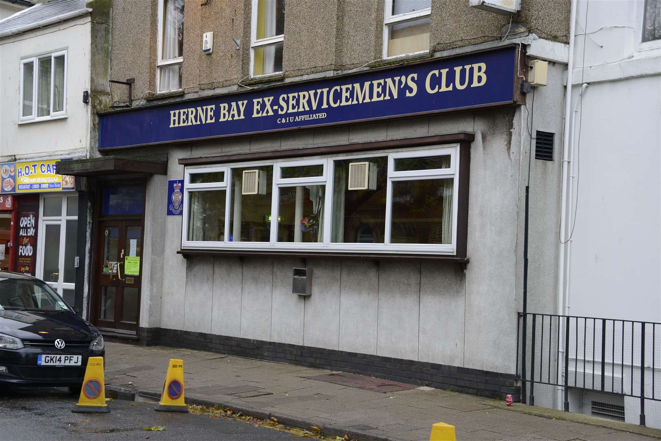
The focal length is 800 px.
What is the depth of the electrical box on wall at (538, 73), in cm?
977.3
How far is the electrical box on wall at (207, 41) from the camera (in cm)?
1431.2
